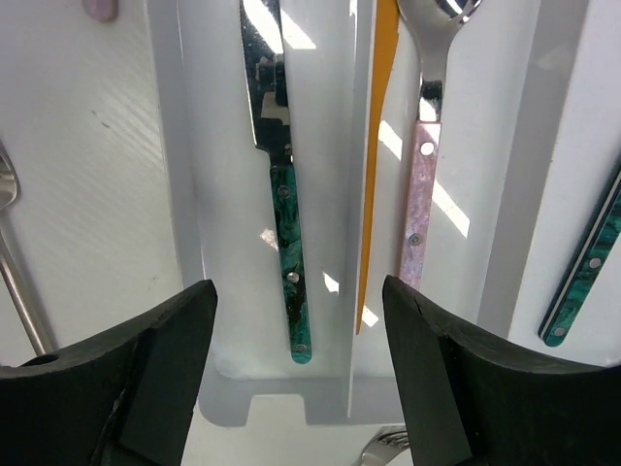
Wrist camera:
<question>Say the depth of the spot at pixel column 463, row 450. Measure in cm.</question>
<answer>approximately 7.2 cm</answer>
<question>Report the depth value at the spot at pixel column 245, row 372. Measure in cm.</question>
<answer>approximately 23.1 cm</answer>
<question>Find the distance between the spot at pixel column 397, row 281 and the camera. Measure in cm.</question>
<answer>approximately 13.8 cm</answer>
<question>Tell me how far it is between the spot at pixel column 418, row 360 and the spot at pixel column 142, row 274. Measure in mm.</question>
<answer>approximately 161 mm</answer>
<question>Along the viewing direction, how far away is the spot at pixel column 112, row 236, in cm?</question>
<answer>approximately 19.7 cm</answer>
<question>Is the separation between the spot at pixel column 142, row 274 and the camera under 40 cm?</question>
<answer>yes</answer>
